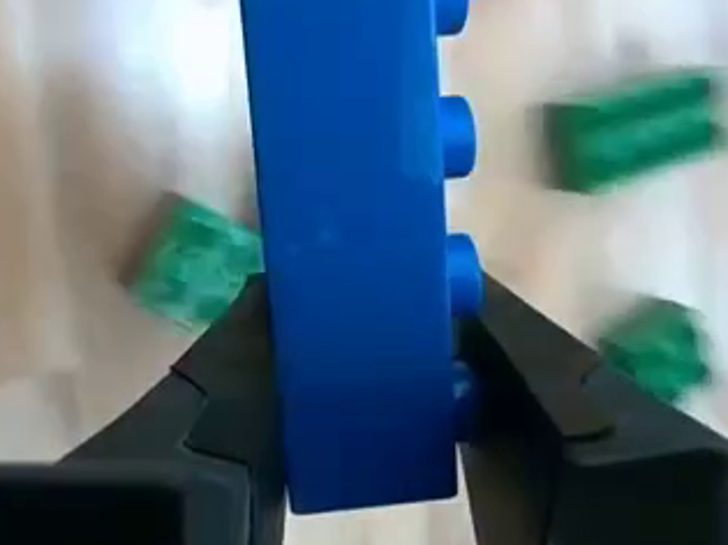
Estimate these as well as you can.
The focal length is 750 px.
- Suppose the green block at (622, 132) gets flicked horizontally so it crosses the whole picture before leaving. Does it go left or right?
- Left
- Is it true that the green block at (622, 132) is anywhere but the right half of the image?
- No
